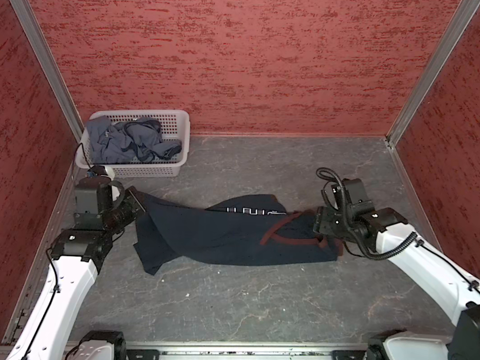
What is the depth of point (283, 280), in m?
0.896
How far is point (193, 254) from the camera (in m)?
0.918
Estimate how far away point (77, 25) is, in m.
0.943
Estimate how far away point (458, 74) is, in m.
0.952
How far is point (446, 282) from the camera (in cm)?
46.6
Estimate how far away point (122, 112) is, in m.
1.179
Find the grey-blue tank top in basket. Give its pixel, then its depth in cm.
(109, 140), 110.8 cm
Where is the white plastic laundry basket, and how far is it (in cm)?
(175, 124), 120.4 cm
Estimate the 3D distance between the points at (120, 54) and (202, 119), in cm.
35.5
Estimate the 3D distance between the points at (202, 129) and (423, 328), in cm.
91.5
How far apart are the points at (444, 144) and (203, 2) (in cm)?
83.5
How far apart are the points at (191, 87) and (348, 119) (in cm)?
58.8
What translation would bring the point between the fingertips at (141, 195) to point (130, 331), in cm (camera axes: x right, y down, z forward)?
-2.6, 33.6, -0.3
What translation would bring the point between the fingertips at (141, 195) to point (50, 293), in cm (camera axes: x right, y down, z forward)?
-5.0, 11.4, -33.2
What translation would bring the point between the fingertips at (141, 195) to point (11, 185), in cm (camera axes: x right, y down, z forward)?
-36.1, -2.2, 6.0
